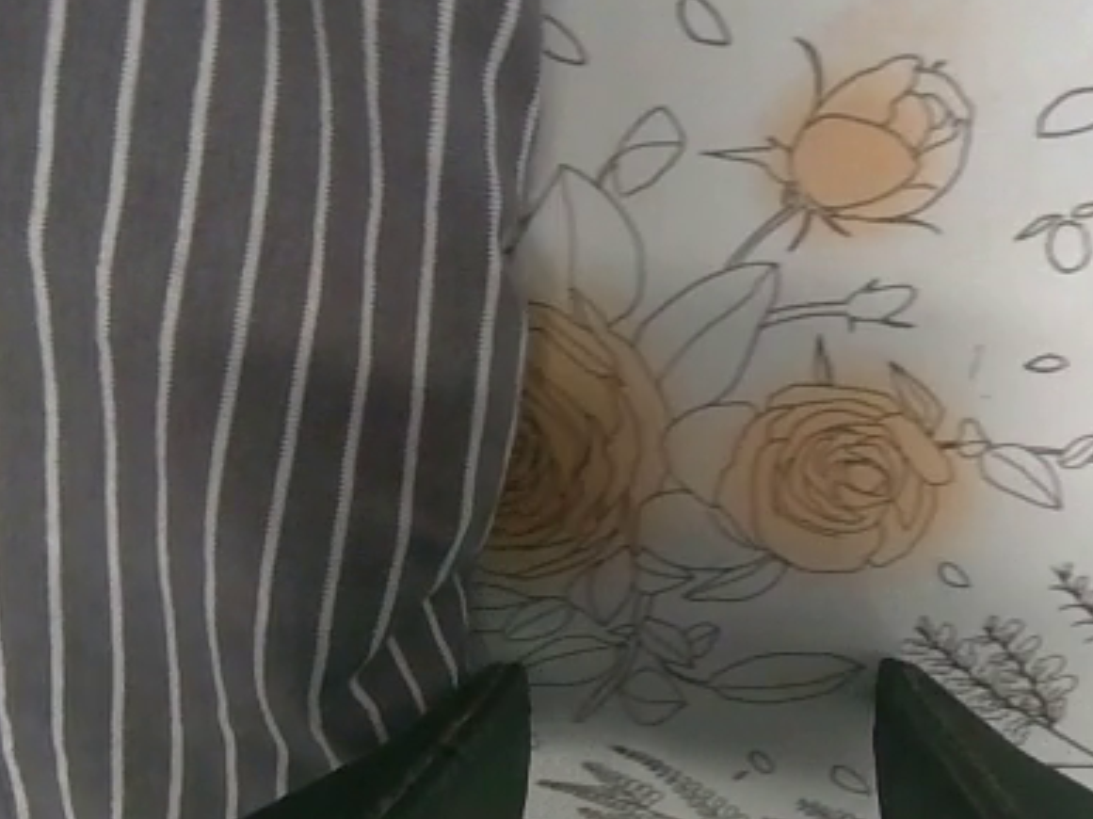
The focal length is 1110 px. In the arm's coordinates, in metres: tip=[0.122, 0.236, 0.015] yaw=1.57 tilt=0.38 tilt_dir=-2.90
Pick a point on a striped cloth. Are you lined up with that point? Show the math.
Striped cloth: at (173, 134)
Spot straight below the gripper: (702, 673)
Offset right in the picture ≈ -0.051 m
Offset up in the picture ≈ 0.072 m
Picture right, in the arm's axes = (cos(yaw), sin(yaw)) = (cos(1.57), sin(1.57)) = (0.001, 1.000)
Picture up, in the arm's axes = (-sin(yaw), cos(yaw)) = (-1.000, 0.001)
Move = offset right * picture right + offset up * picture up = -0.051 * (0.001, 1.000) + 0.072 * (-1.000, 0.001) = (-0.072, -0.051) m
Target = tip + move = (0.122, 0.236) + (-0.072, -0.051) = (0.050, 0.185) m
Distance to move = sqrt((-0.072)^2 + (-0.051)^2) = 0.088 m
Lined up (within 0.02 m)? 0.088 >= 0.02, so no
